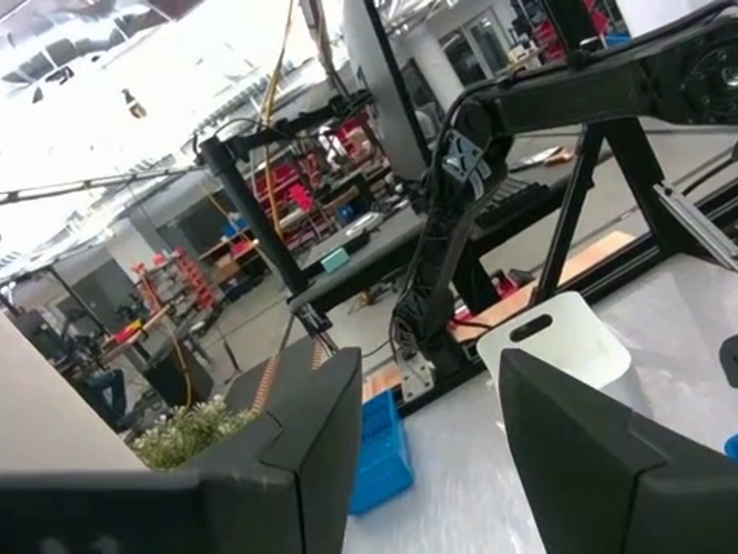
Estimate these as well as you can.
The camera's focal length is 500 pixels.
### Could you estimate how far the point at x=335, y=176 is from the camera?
3456mm

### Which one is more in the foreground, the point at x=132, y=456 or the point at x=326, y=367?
the point at x=326, y=367

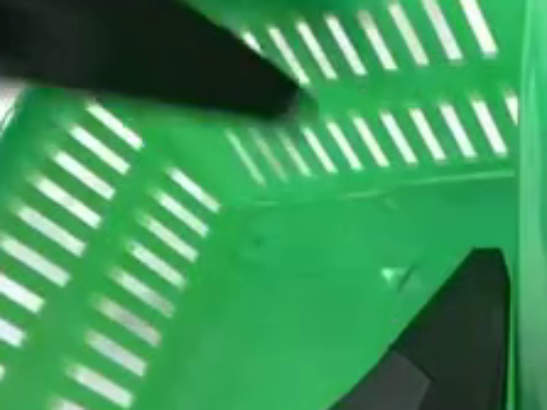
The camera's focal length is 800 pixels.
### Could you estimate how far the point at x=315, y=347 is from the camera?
176mm

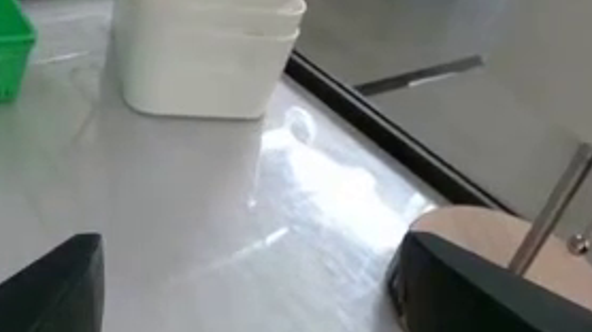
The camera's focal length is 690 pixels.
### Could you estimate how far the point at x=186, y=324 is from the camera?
406mm

